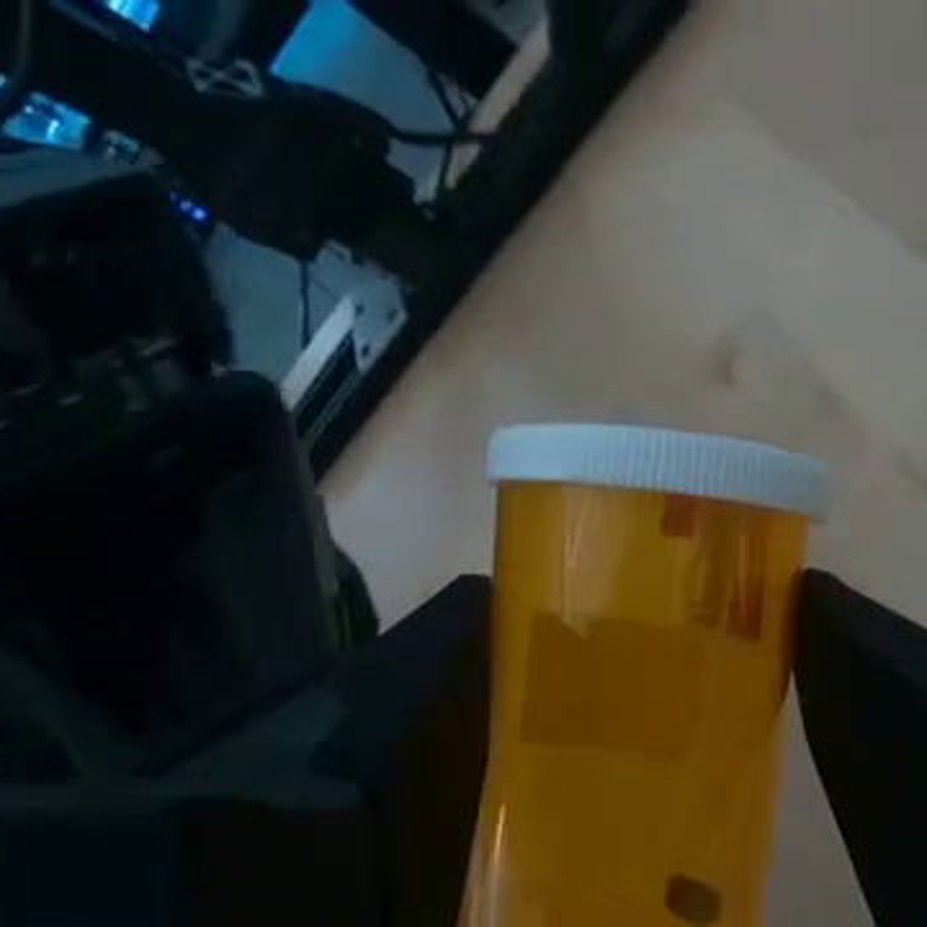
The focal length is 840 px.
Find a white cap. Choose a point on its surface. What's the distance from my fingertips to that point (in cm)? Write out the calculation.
Where the fingertips would meet: pixel (645, 617), depth ~ 11.0 cm
White cap: pixel (655, 464), depth ~ 8.8 cm
Forward = object depth - fingertip depth = 8.8 - 11.0 = -2.2 cm
Right of the fingertips ~ -0.1 cm
Down from the fingertips ~ -2.0 cm
Distance = sqrt(forward**2 + right**2 + down**2) = sqrt((-2.2)**2 + (-0.1)**2 + (-2.0)**2) = 3.0 cm
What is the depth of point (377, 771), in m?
0.06
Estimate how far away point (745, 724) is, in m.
0.09
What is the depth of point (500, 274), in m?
0.46
